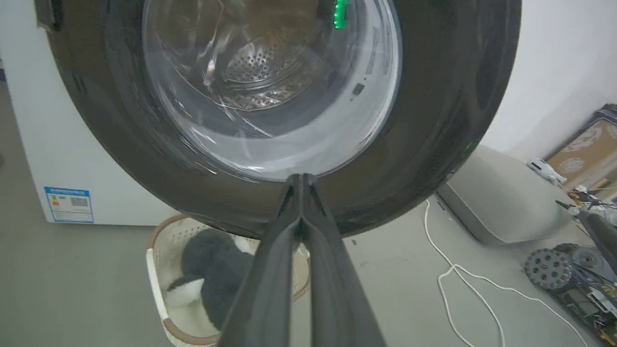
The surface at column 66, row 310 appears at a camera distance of 38.8 cm.
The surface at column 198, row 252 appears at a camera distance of 48.9 cm.
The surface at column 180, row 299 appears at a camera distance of 44.4 cm.
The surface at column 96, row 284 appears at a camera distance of 43.7 cm.
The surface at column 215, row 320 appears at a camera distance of 42.4 cm.
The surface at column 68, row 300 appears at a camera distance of 39.9 cm.
